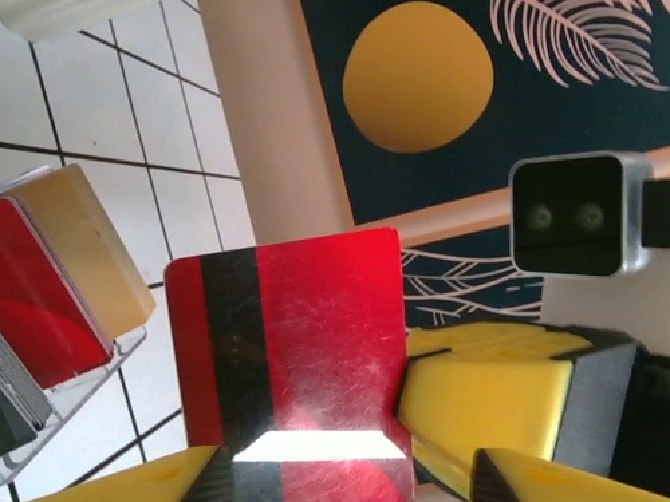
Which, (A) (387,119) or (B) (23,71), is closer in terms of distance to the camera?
(B) (23,71)

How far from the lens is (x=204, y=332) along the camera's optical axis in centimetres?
10.0

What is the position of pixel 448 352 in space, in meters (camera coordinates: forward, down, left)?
(0.131, 0.026, -0.028)

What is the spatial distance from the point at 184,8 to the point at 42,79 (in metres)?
0.293

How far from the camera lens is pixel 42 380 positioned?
0.242m

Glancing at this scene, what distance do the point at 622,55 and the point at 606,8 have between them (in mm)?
56

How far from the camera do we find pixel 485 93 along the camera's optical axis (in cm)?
63.7

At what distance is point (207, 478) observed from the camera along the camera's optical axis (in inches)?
3.11

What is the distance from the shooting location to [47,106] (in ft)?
1.173

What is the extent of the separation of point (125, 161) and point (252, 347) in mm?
367

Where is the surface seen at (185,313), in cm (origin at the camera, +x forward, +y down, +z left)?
(9.8, 1.2, 2.8)

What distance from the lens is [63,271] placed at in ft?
0.778

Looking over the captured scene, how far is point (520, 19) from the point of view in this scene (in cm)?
62.5

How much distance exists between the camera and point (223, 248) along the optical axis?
553mm

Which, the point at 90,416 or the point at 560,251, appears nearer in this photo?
the point at 560,251

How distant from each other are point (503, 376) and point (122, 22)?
47.3 centimetres

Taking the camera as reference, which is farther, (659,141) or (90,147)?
(659,141)

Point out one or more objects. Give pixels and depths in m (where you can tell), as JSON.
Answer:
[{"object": "red card", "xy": [308, 358], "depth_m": 0.109}, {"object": "clear rack", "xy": [94, 374]}]
